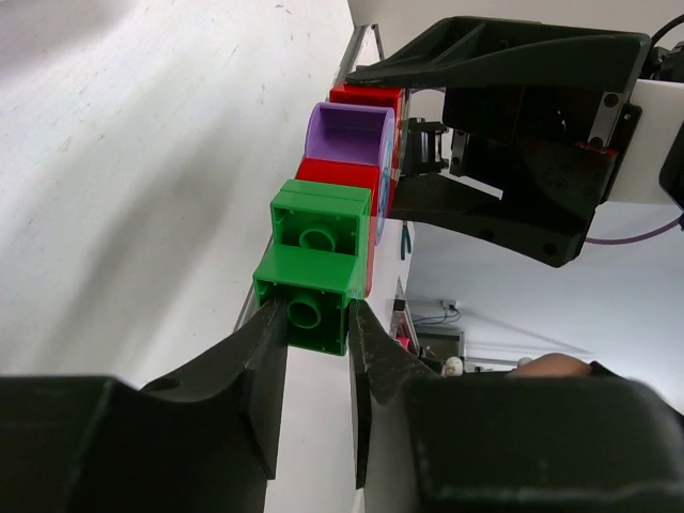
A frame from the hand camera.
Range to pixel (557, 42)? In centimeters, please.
18 centimeters.
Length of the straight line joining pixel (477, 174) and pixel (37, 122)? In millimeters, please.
253 millimeters.
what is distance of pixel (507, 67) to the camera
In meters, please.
0.19 meters.
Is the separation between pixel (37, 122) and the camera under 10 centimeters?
No.
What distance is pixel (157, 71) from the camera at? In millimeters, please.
292 millimeters.
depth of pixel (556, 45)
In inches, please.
7 inches.
